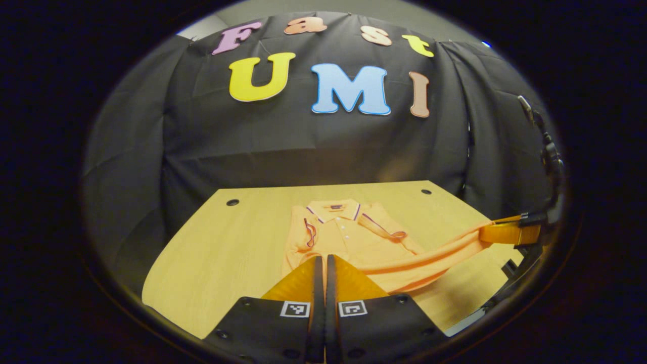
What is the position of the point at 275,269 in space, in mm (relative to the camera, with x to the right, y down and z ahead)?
(-110, 217, 313)

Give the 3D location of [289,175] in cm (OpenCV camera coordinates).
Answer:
(-15.9, -5.7, 75.6)

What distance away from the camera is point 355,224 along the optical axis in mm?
472

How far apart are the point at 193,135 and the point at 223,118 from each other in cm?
21.0

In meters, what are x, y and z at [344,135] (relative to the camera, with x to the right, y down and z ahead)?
(0.099, -0.264, 0.700)

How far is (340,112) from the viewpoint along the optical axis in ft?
2.142

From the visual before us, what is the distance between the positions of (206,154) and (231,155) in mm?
151

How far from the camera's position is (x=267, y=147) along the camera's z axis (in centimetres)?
69.0

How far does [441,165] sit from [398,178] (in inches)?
11.77

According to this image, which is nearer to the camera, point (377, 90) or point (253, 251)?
point (253, 251)

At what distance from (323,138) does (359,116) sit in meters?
0.207

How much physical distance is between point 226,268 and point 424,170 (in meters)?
1.016

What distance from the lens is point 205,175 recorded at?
703 millimetres

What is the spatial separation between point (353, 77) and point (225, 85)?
60.9cm

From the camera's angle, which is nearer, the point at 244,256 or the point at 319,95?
the point at 244,256

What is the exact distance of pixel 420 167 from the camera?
798 millimetres

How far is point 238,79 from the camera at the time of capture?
0.522 meters

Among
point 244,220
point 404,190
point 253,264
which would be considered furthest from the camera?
point 404,190

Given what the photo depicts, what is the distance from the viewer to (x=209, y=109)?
0.559 meters

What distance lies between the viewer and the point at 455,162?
0.716 meters

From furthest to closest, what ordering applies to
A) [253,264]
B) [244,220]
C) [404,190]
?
[404,190], [244,220], [253,264]

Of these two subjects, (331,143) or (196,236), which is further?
(331,143)

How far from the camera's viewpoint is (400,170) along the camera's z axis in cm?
81.0
